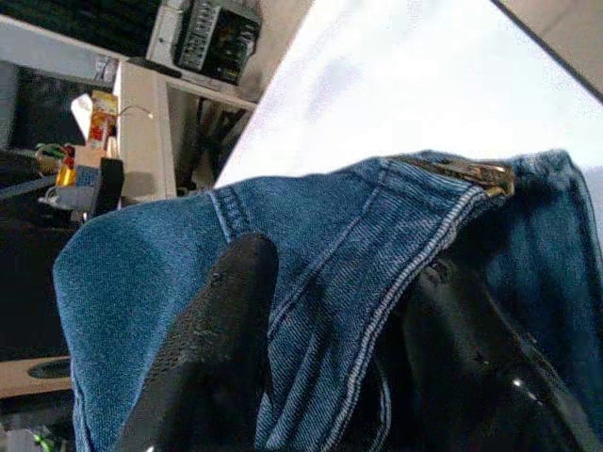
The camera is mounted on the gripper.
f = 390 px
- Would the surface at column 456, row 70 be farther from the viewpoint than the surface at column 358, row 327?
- Yes
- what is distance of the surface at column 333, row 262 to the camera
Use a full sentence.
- The surface at column 333, row 262 appears at a camera distance of 0.106 m.
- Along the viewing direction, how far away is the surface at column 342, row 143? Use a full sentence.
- Looking through the camera, the surface at column 342, row 143 is about 0.213 m away.
